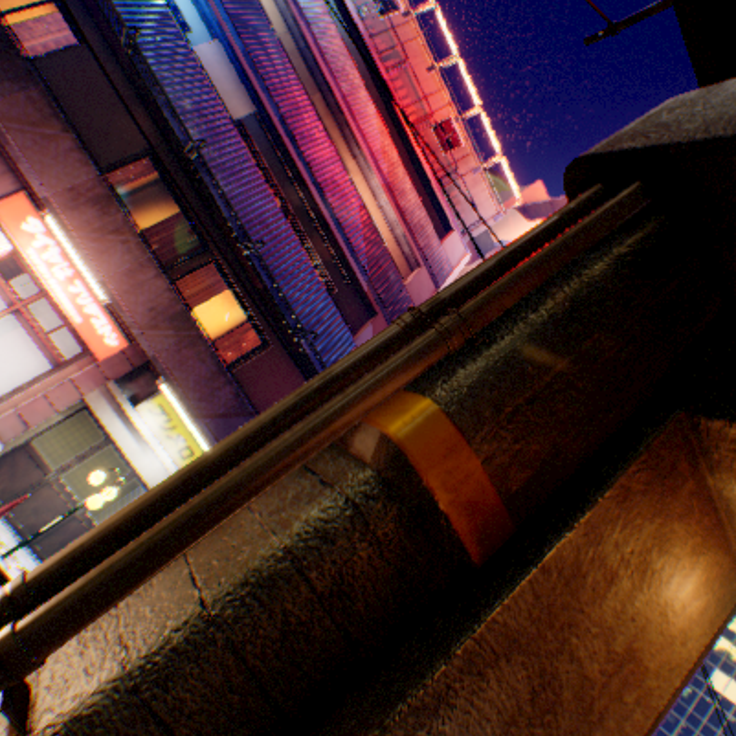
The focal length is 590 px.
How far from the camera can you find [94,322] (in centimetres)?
1465

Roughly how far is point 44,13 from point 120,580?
15.6 m

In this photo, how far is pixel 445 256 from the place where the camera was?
2279 centimetres

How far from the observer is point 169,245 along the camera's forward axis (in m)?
15.6

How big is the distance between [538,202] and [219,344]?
23.7 m

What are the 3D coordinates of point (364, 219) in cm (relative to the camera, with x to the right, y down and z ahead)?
(-4, -493, 1892)

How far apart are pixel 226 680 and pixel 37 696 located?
0.90 metres

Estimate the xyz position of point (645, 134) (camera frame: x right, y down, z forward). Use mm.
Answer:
(2273, -1909, 4345)

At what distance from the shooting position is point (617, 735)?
365 cm

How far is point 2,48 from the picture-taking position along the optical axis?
484 inches

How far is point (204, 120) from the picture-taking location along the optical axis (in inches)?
569

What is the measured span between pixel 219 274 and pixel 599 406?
13921 mm

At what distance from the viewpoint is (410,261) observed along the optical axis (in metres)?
22.3

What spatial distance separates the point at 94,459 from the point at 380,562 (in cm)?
1652

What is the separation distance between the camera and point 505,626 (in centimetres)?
318

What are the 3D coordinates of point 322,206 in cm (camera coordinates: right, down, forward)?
(-129, -491, 1746)

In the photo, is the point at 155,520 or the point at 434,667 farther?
the point at 155,520

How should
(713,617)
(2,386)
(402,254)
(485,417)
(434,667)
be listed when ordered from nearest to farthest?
(434,667)
(485,417)
(713,617)
(2,386)
(402,254)

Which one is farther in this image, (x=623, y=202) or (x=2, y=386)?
(x=2, y=386)

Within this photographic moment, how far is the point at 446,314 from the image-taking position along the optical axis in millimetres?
3833

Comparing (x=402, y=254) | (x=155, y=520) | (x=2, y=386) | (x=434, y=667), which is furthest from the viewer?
(x=402, y=254)

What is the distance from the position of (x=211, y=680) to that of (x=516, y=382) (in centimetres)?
212
